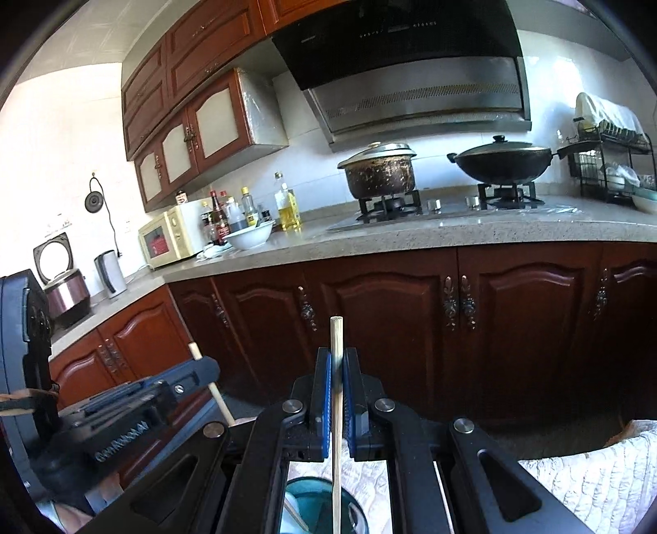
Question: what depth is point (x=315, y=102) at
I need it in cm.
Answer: approximately 81.1 centimetres

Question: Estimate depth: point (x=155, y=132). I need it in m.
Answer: approximately 0.974 metres

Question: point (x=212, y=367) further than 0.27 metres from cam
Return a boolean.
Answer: false

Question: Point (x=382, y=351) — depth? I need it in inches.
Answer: approximately 27.7 inches

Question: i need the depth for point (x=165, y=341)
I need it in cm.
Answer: approximately 100.6 centimetres

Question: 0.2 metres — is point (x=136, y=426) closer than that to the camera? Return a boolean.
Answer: true

